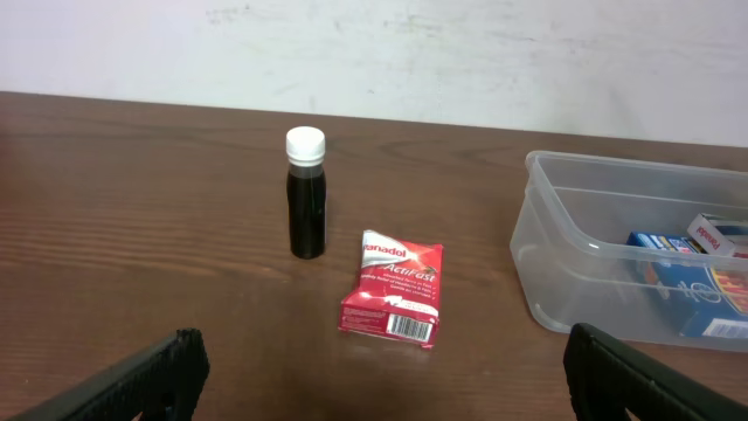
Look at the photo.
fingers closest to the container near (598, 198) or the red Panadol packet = red Panadol packet
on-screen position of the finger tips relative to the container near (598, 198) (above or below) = below
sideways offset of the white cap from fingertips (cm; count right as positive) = -5.3
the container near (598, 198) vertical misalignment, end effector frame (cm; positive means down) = 6.5
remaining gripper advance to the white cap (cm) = 20.8
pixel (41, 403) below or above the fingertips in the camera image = below
